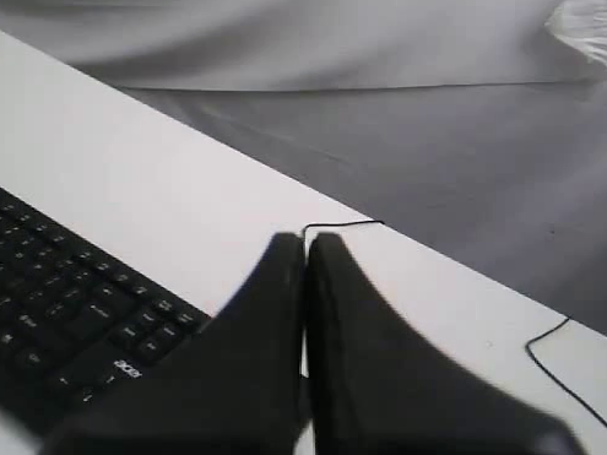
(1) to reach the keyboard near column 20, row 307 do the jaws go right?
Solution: no
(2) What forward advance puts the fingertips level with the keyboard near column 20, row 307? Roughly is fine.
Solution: 25 centimetres
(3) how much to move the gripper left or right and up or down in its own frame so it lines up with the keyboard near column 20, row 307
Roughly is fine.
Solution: 19 centimetres to the left, then 18 centimetres down
